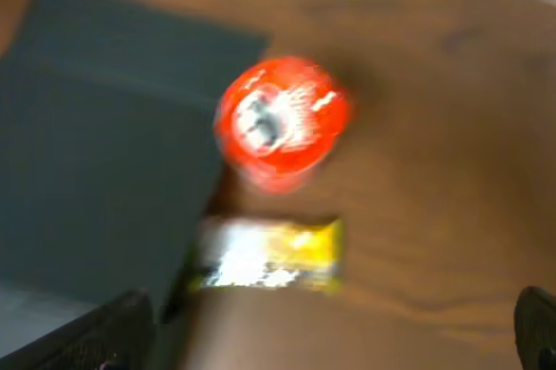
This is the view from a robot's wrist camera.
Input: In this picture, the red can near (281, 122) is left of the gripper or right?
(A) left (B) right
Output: (A)
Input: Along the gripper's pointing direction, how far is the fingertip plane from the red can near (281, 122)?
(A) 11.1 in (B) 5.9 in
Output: (B)
